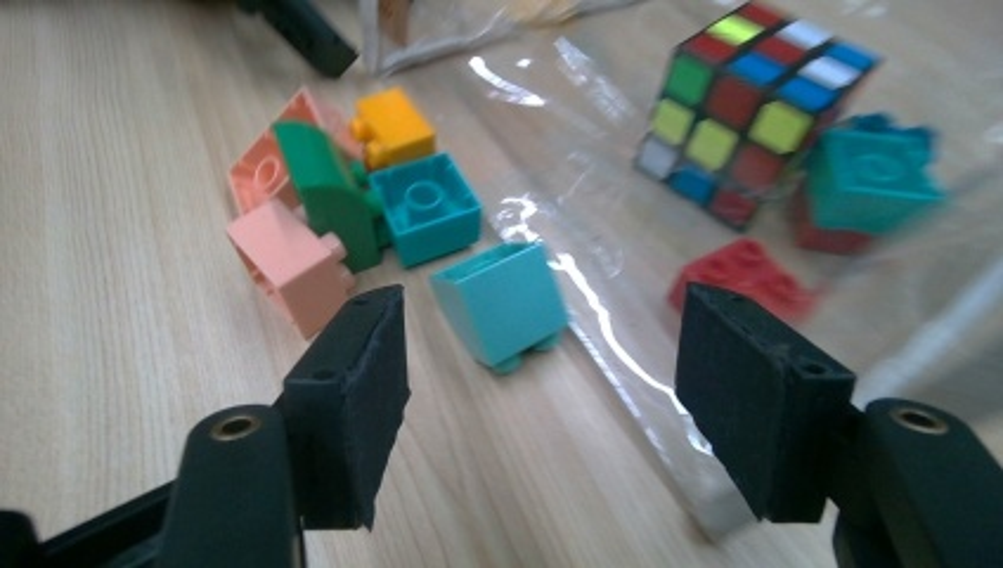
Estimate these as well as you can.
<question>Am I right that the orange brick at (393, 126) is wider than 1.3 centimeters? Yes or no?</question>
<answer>yes</answer>
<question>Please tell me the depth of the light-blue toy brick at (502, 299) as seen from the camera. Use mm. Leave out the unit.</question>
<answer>157</answer>
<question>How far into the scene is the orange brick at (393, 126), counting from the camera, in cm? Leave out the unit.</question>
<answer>19</answer>
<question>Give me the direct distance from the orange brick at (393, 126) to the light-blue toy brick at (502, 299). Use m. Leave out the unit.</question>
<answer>0.08</answer>
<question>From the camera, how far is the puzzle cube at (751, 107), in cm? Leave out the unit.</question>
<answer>18</answer>
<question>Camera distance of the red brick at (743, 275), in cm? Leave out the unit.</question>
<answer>17</answer>
